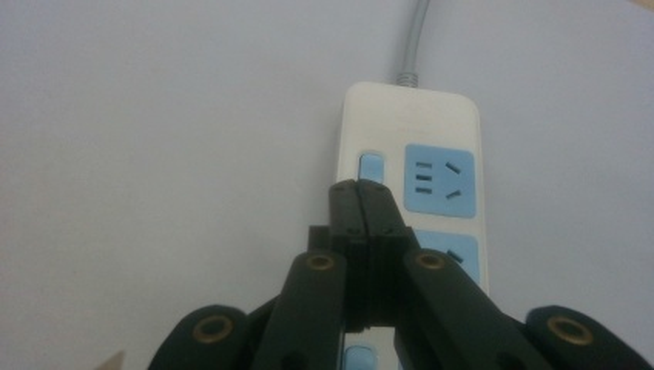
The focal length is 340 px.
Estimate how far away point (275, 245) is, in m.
0.173
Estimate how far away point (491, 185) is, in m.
0.194
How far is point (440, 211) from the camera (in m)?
0.154
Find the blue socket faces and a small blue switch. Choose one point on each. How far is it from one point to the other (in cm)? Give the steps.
Blue socket faces: pixel (438, 181), depth ≈ 15.9 cm
Small blue switch: pixel (370, 168), depth ≈ 15.8 cm
Gap in the image plane ≈ 3.3 cm
Depth gap = 15.9 − 15.8 = 0.1 cm
Straight-line distance = √(gap in the image plane² + depth gap²) = √(3.3² + 0.1²) = 3.3 cm
